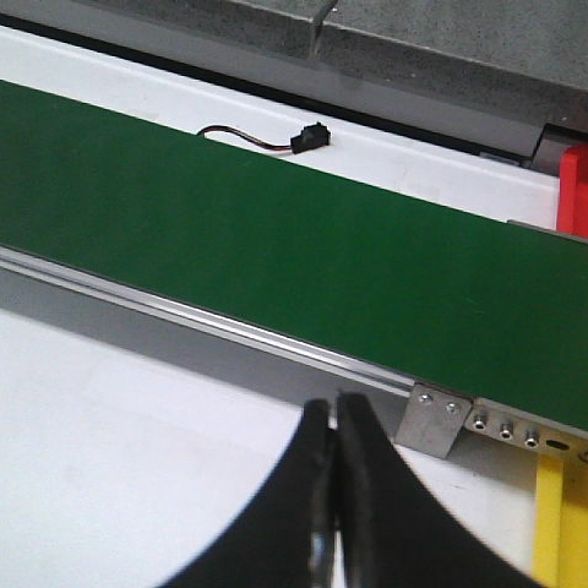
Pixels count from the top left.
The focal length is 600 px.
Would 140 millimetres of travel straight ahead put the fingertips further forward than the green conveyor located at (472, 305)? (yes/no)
No.
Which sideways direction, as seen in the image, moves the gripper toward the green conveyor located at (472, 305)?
Right.
